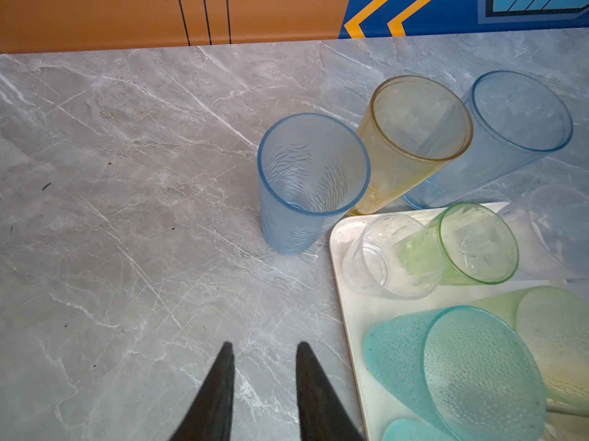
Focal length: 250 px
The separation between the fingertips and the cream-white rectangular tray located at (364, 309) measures 0.22 metres.
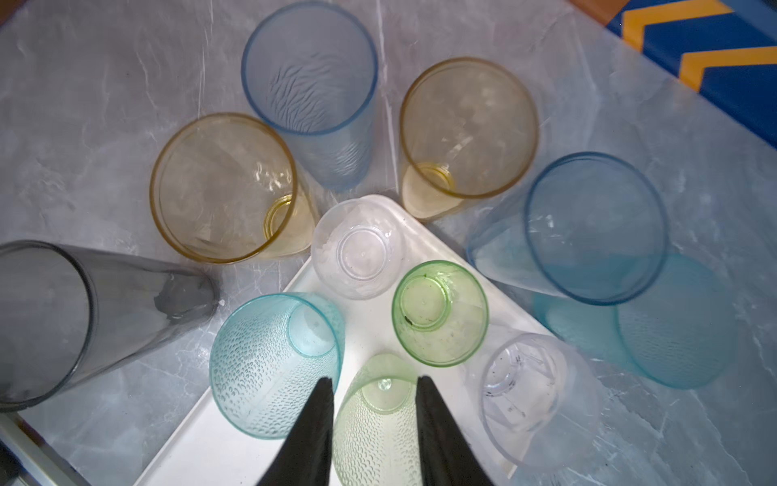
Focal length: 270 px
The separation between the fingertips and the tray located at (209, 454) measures 0.28 metres.
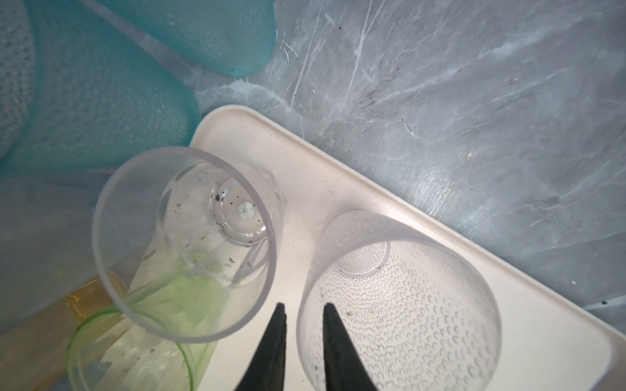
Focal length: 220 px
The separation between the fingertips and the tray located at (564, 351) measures 0.24 metres.
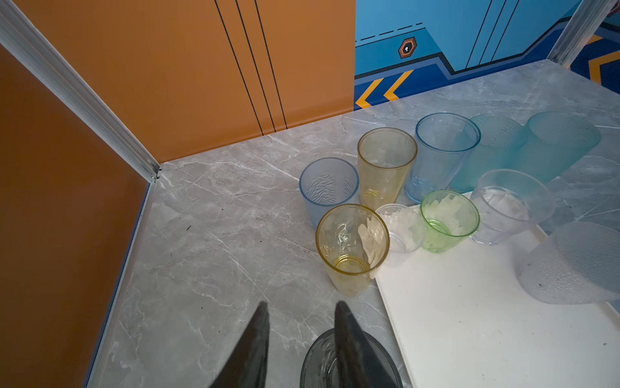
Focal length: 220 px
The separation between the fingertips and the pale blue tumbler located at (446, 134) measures 0.38 metres.
